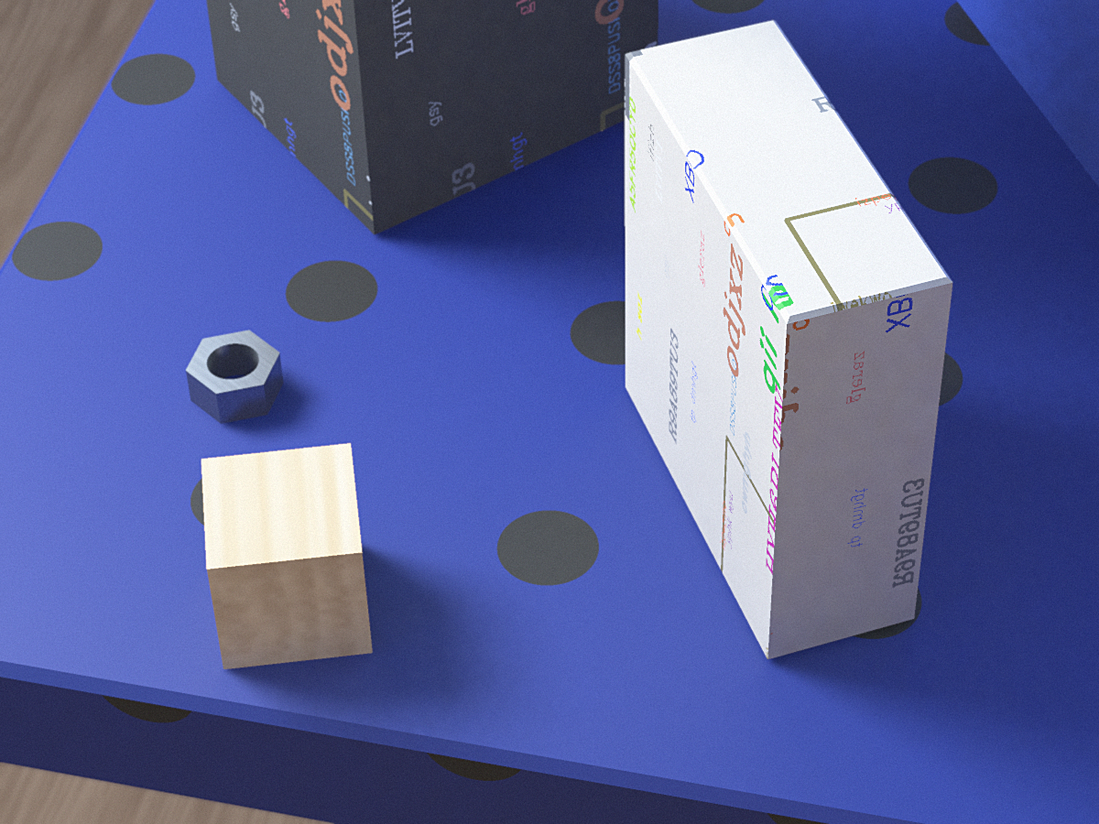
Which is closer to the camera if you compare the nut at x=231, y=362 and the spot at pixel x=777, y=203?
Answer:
The spot at pixel x=777, y=203
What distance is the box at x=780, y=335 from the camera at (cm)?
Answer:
Approx. 41.6 cm
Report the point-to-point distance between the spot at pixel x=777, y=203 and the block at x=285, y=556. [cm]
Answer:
Approx. 10.3 cm
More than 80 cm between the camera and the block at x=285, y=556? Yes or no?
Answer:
No
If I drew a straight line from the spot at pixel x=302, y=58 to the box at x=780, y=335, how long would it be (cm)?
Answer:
Approx. 16.7 cm
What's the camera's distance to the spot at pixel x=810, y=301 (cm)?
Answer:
Approx. 41.4 cm
